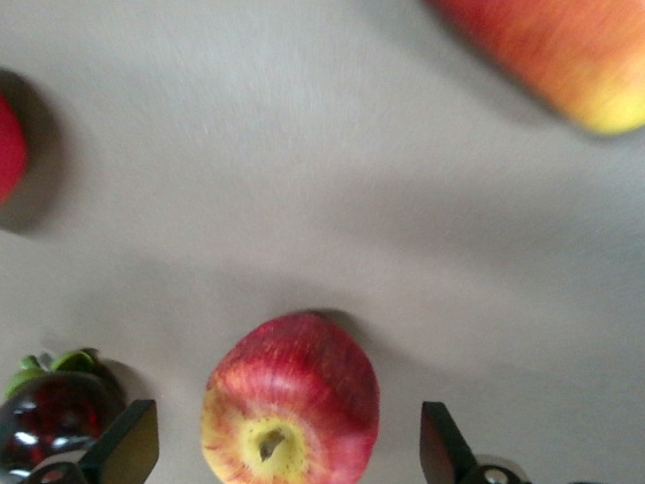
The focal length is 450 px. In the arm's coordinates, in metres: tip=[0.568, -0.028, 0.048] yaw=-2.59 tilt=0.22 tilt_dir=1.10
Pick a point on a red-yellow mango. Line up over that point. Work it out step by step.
Red-yellow mango: pixel (566, 40)
Spot straight below the gripper: (288, 426)
Offset right in the picture ≈ 0.086 m
Offset up in the picture ≈ 0.129 m
Picture right, in the arm's axes = (cos(yaw), sin(yaw)) = (cos(-2.59), sin(-2.59)) = (-0.852, -0.524)
Picture up, in the arm's axes = (-sin(yaw), cos(yaw)) = (0.524, -0.852)
Move = offset right * picture right + offset up * picture up = 0.086 * (-0.852, -0.524) + 0.129 * (0.524, -0.852) = (-0.006, -0.155) m
New position = tip + move = (0.568, -0.028) + (-0.006, -0.155) = (0.562, -0.183) m
Length of the move = sqrt((-0.006)^2 + (-0.155)^2) = 0.155 m
Lined up to begin with (within 0.02 m)? 0.155 >= 0.02, so no
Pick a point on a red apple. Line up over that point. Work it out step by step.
Red apple: pixel (290, 410)
Spot straight below the gripper: (288, 426)
Offset right in the picture ≈ 0.004 m
Offset up in the picture ≈ 0.013 m
Picture right, in the arm's axes = (cos(yaw), sin(yaw)) = (cos(-2.59), sin(-2.59)) = (-0.852, -0.524)
Picture up, in the arm's axes = (-sin(yaw), cos(yaw)) = (0.524, -0.852)
Move = offset right * picture right + offset up * picture up = 0.004 * (-0.852, -0.524) + 0.013 * (0.524, -0.852) = (0.003, -0.013) m
New position = tip + move = (0.568, -0.028) + (0.003, -0.013) = (0.571, -0.041) m
Length of the move = sqrt(0.003^2 + (-0.013)^2) = 0.013 m
Lined up to begin with (within 0.02 m)? 0.013 < 0.02, so yes
